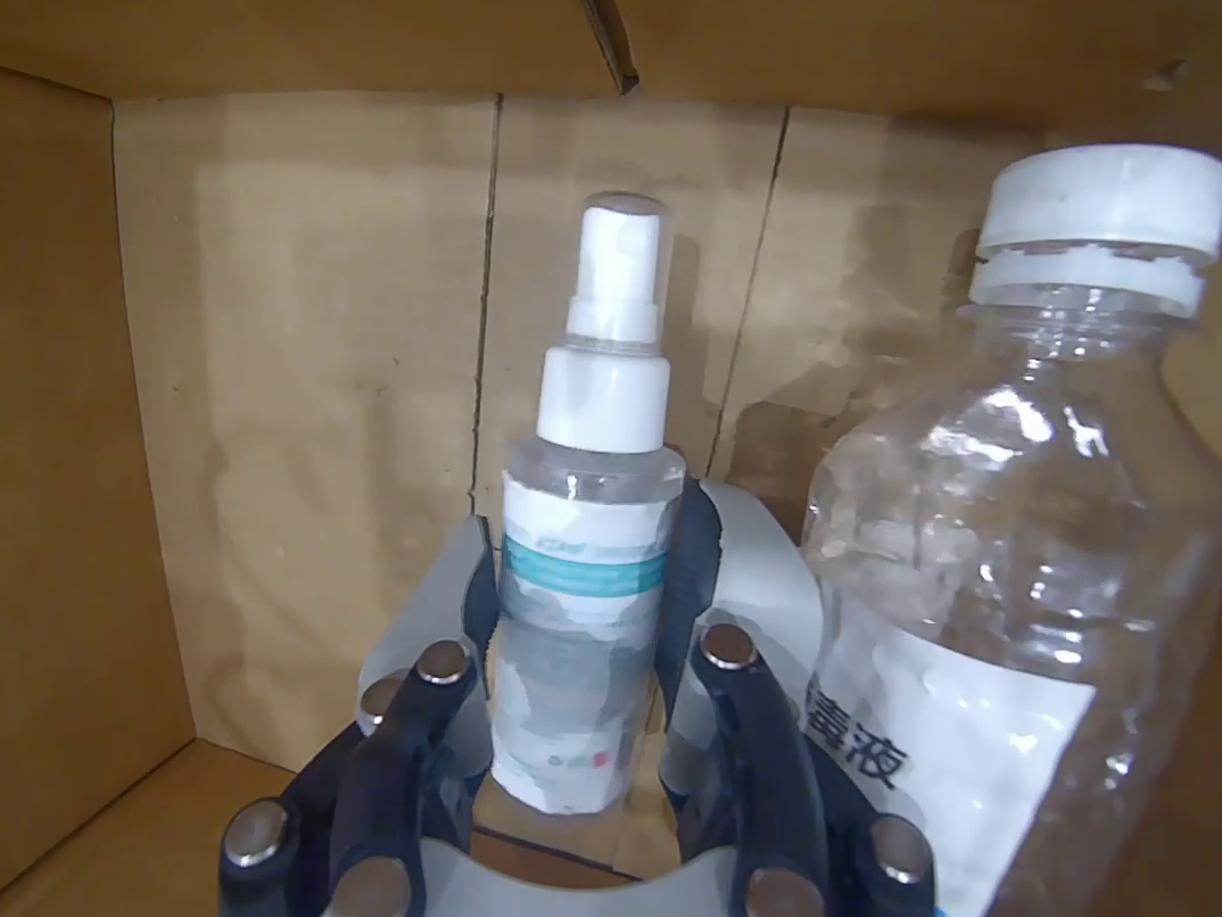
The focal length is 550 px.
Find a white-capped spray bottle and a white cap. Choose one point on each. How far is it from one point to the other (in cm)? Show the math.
White-capped spray bottle: at (593, 489), depth ~ 9.6 cm
White cap: at (613, 306), depth ~ 9.0 cm
Gap across the image ~ 3.0 cm
Depth gap = 9.6 - 9.0 = 0.6 cm
Total distance = sqrt(gap across the image**2 + depth gap**2) = sqrt(3.0**2 + 0.6**2) = 3.1 cm
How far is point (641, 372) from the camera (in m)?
0.09
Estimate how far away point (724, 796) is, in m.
0.07
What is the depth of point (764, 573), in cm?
9.6
